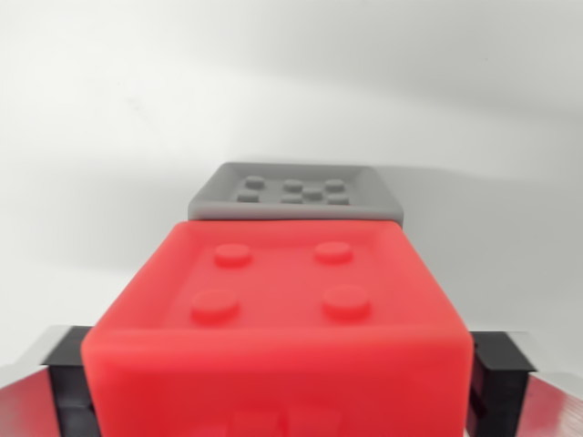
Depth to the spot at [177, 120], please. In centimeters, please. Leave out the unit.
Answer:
16.2
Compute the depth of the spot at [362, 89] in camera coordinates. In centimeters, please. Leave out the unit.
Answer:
15.8
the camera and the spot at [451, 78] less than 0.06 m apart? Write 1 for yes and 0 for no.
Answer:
0
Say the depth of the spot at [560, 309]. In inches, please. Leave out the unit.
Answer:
7.1
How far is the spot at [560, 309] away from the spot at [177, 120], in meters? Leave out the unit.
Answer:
0.161
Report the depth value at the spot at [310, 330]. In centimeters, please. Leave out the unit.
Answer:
7.0
